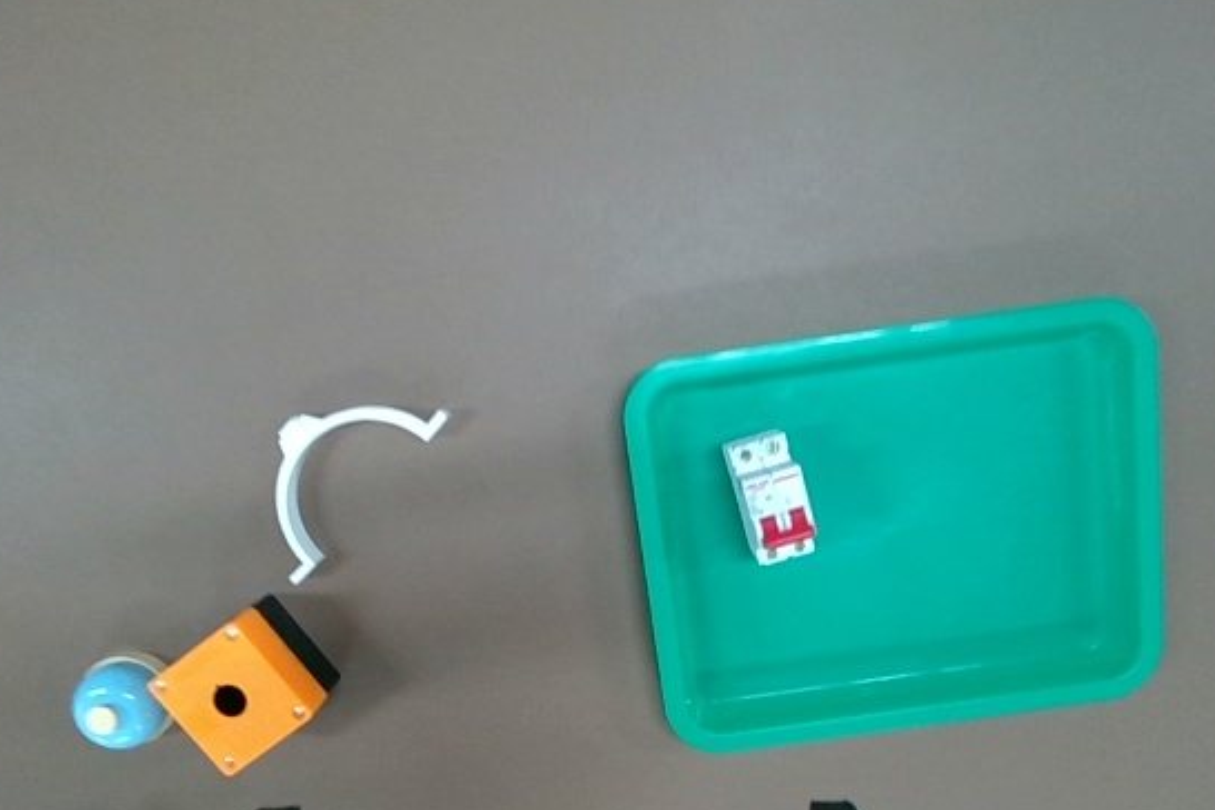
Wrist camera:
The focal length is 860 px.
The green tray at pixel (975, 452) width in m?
0.331 meters
